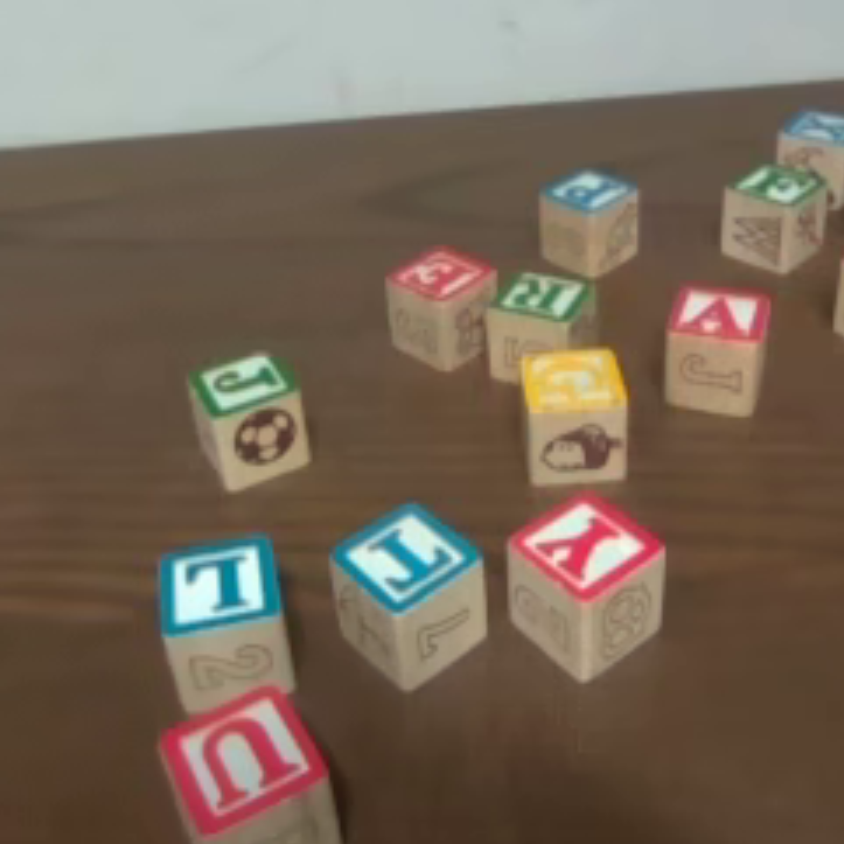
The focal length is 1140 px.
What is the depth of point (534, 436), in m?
0.35
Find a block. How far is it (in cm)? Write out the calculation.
Position in the image: (586, 562)
Edge pixels: (529, 526), (643, 639)
Size in the image = √((643 - 529)² + (639 - 526)²) = 161 px
True size ≈ 4.1 cm
Distance = focal length · true size / size in the image = 1140 · 4.1 / 161 = 29.0 cm
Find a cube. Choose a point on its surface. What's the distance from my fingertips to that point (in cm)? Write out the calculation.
Where the fingertips would meet: at (354, 718), depth ≈ 9.5 cm
Cube: at (253, 789), depth ≈ 24.1 cm
Forward = object depth - fingertip depth = 24.1 - 9.5 = 14.6 cm
Right of the fingertips ≈ -2.3 cm
Down from the fingertips ≈ 6.7 cm
Straight-line distance = √(forward² + right² + down²) = √(14.6² + (-2.3)² + 6.7²) = 16.2 cm
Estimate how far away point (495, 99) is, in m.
0.61
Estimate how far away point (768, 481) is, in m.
0.35
